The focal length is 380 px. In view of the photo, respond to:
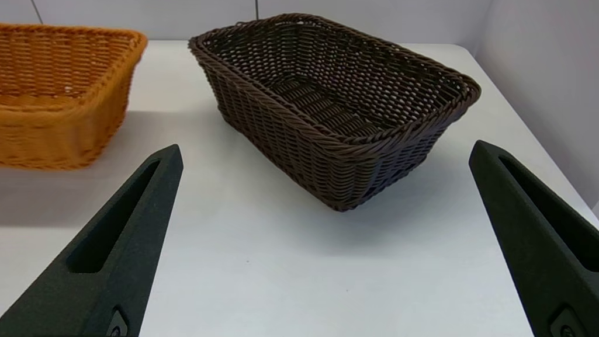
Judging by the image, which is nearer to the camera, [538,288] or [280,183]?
[538,288]

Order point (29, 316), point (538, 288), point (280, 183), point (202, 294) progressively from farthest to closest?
point (280, 183) → point (202, 294) → point (538, 288) → point (29, 316)

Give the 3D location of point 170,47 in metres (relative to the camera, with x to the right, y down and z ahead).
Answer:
(-0.265, -0.250, 0.755)

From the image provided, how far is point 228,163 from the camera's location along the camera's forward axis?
0.477 m

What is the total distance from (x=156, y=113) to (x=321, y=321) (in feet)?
1.298

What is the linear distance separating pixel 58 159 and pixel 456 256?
0.440 m

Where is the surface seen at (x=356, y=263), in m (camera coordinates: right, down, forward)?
(0.056, 0.094, 0.376)

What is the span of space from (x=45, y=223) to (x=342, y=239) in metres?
0.316

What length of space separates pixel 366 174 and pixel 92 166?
32.9cm

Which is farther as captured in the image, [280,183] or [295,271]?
[280,183]

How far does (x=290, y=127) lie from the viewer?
37.1 cm

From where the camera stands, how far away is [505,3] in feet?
2.370

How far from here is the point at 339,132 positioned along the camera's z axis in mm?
546

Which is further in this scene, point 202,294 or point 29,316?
point 202,294

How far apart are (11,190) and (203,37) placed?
1.031ft

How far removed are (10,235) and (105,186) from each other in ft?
0.371

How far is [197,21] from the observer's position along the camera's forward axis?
2.491ft

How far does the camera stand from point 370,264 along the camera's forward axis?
1.235 feet

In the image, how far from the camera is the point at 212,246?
1.212ft

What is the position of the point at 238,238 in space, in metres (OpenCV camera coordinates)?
(-0.063, 0.071, 0.383)

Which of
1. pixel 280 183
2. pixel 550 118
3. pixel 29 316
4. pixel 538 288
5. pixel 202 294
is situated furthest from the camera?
pixel 550 118

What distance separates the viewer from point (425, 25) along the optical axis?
2.608 ft

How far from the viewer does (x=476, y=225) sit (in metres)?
0.437
